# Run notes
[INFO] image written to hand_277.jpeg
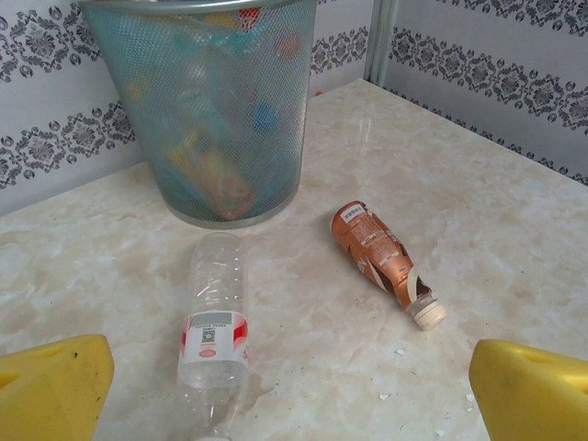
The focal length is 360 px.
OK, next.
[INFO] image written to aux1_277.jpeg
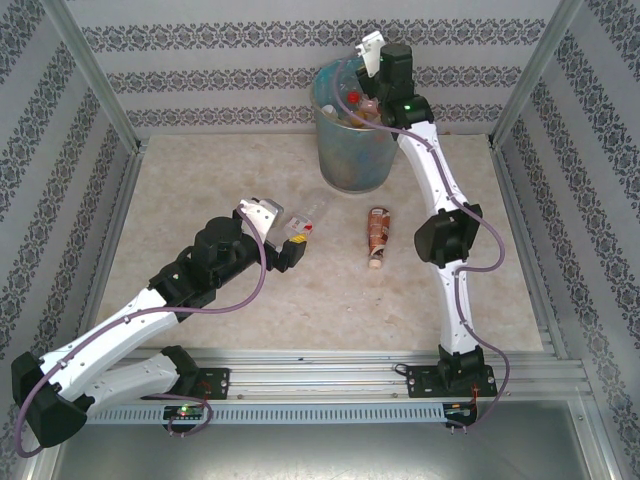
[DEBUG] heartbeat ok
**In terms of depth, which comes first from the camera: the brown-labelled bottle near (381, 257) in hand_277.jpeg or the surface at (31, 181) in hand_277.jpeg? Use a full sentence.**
Comparing the brown-labelled bottle near (381, 257) in hand_277.jpeg with the surface at (31, 181) in hand_277.jpeg, the nearer to the camera is the brown-labelled bottle near (381, 257) in hand_277.jpeg.

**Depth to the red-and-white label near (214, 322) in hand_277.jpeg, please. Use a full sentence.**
Relative to the camera, the red-and-white label near (214, 322) in hand_277.jpeg sits at a depth of 330 mm.

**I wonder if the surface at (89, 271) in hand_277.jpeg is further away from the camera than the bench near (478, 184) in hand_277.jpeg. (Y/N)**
N

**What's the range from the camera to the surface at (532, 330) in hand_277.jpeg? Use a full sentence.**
The surface at (532, 330) in hand_277.jpeg has a depth from the camera of 387 mm.

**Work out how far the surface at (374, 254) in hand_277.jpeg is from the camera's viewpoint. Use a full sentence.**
Looking through the camera, the surface at (374, 254) in hand_277.jpeg is about 401 mm away.

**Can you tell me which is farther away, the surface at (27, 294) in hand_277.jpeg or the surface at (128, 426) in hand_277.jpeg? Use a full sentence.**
In terms of distance to the camera, between the surface at (27, 294) in hand_277.jpeg and the surface at (128, 426) in hand_277.jpeg the larger belongs to the surface at (27, 294) in hand_277.jpeg.

